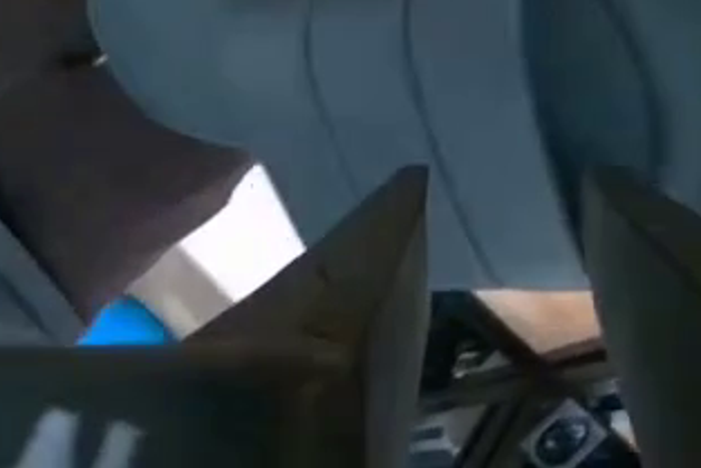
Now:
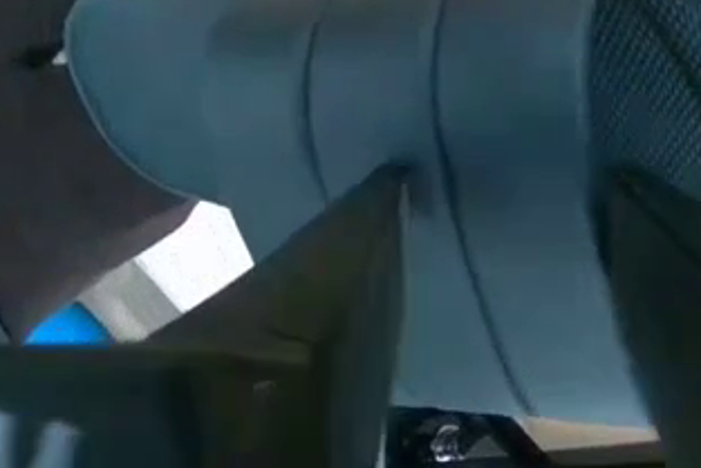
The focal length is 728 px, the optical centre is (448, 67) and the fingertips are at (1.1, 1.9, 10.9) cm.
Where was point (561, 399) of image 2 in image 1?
[521, 274]
